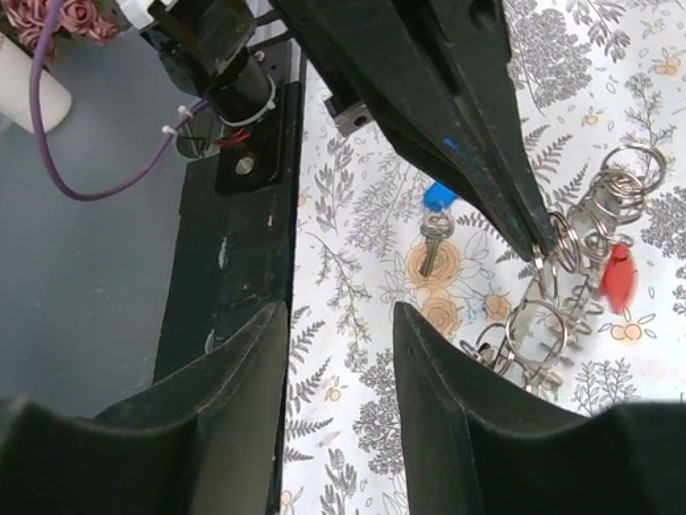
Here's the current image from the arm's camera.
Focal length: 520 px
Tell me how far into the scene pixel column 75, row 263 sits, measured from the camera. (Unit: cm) 53.8
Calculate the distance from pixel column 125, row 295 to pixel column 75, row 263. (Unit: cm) 9.5
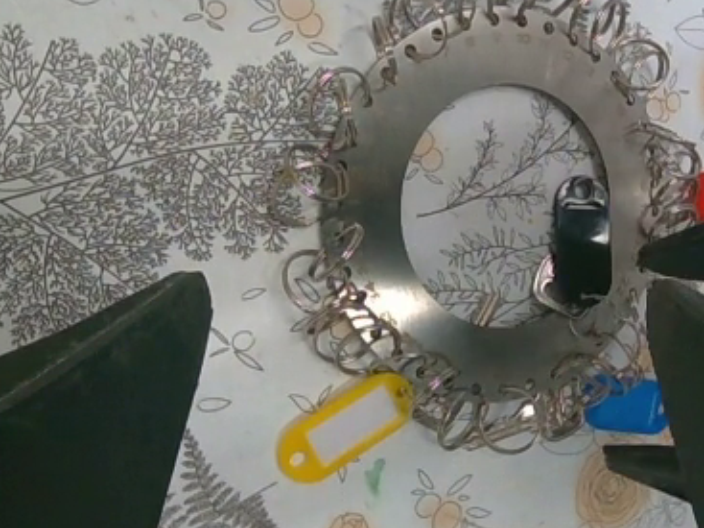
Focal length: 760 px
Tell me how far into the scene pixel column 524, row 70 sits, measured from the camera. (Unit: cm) 25.7
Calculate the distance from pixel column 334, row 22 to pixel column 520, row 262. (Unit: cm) 10.8
